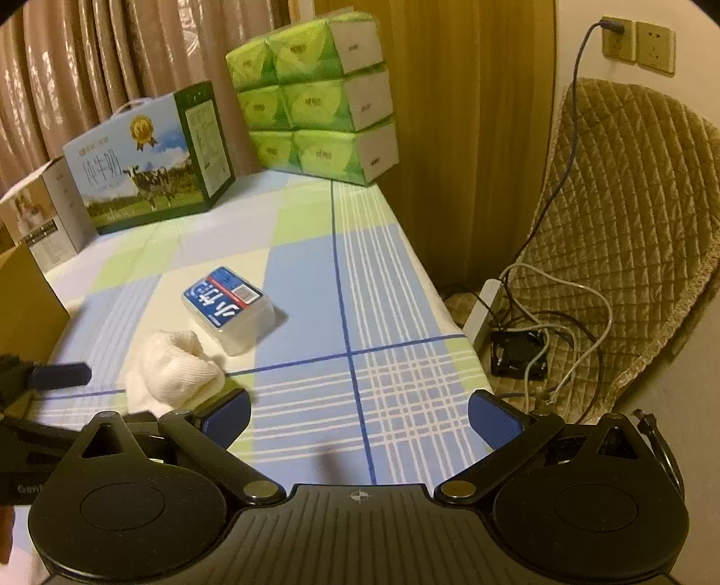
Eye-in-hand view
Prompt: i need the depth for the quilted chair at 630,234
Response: roughly 16 inches

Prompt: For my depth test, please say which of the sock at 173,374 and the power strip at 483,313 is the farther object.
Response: the power strip

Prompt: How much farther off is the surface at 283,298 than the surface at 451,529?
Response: roughly 10 inches

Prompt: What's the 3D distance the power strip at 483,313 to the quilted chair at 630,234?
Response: roughly 12 inches

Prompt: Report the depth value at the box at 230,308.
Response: roughly 10 inches

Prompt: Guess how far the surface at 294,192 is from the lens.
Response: roughly 19 inches

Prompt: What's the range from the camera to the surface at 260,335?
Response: roughly 11 inches

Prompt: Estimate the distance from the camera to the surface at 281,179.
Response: roughly 21 inches

